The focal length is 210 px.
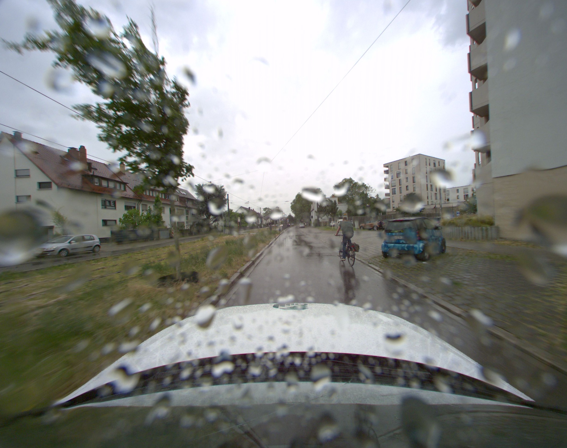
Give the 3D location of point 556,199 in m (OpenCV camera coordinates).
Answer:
(11.64, -1.00, 9.18)

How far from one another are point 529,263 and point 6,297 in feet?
46.8

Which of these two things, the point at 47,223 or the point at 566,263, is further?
the point at 47,223

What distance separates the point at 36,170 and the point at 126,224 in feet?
31.8

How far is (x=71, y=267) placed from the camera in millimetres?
9899

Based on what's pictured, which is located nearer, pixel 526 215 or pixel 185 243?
pixel 526 215

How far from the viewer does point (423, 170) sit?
69.5m

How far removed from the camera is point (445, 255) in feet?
26.1

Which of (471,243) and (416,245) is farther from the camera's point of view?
(471,243)

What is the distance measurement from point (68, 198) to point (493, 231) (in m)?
37.2

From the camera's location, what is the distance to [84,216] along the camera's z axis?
2528cm

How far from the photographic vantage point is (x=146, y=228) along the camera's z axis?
1218 inches

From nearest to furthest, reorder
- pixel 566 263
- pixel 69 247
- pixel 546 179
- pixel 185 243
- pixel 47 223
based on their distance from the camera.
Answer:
pixel 566 263 → pixel 546 179 → pixel 69 247 → pixel 185 243 → pixel 47 223

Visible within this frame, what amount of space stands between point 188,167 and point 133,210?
2825cm

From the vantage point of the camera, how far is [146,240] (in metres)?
28.6

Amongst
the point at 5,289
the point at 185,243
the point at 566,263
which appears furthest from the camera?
the point at 185,243

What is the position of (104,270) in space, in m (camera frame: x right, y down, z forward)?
(-7.38, 1.92, 8.58)

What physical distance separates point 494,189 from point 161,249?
21639 mm

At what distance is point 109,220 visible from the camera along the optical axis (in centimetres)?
2873

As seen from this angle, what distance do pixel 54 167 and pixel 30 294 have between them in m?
28.0

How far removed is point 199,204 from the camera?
50601mm

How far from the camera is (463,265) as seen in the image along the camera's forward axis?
6331 mm

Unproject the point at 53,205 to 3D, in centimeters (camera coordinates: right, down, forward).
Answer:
(-2483, -175, 2248)
